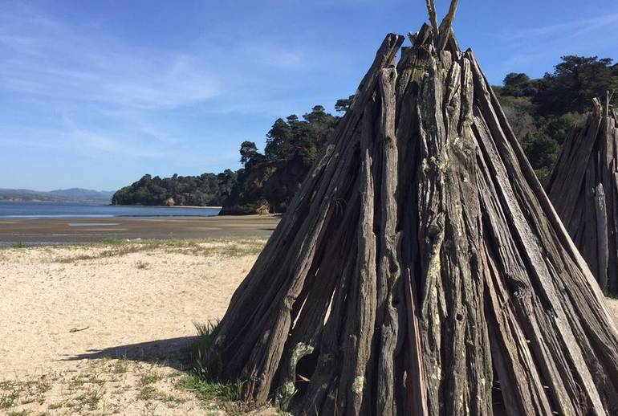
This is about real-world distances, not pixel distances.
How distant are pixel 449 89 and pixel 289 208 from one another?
1.95m

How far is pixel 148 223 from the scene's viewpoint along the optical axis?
139ft

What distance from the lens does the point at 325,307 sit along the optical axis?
4457 mm

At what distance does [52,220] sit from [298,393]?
4645 centimetres

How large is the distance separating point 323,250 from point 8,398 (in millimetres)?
3145

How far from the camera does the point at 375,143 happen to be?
4.71 m

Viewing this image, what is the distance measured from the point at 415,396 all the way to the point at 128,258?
1391 centimetres

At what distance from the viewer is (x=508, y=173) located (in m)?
4.57

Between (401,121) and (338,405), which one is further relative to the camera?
(401,121)

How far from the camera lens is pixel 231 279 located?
12.3 m

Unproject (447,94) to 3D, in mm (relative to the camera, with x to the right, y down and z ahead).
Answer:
(1259, -1033, 4582)

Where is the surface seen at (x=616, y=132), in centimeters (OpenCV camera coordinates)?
(600, -146, 982)

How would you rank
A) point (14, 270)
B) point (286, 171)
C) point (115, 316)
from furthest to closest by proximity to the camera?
point (286, 171)
point (14, 270)
point (115, 316)

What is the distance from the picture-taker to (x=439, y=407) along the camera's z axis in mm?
3598

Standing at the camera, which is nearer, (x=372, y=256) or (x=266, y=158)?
(x=372, y=256)

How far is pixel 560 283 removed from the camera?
4230mm

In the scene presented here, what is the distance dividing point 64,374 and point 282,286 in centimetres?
262

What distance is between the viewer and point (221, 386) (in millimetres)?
4578

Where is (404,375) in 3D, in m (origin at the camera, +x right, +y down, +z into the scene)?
(0.71, 1.25, 3.75)

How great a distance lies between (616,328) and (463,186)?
1.80 meters

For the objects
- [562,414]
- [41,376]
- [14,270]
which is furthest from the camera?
[14,270]

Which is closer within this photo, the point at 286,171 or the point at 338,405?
the point at 338,405

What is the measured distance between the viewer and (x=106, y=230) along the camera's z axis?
3322 centimetres
